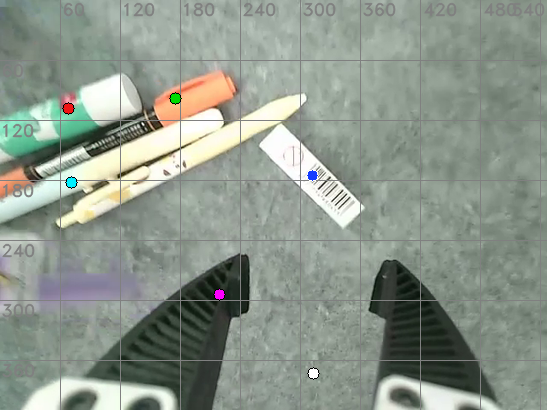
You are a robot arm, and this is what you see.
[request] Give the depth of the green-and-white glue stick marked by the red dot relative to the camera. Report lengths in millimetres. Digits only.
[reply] 181
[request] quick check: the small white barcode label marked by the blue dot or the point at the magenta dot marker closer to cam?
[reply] point at the magenta dot marker
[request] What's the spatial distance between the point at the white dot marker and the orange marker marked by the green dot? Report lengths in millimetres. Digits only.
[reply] 163
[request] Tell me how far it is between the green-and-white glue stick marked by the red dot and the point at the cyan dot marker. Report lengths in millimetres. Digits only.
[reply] 36
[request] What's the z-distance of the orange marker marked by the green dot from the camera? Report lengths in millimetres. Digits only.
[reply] 186
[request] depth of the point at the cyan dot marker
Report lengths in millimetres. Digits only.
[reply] 191
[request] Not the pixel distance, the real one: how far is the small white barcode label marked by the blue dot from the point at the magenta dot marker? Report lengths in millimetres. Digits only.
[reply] 88
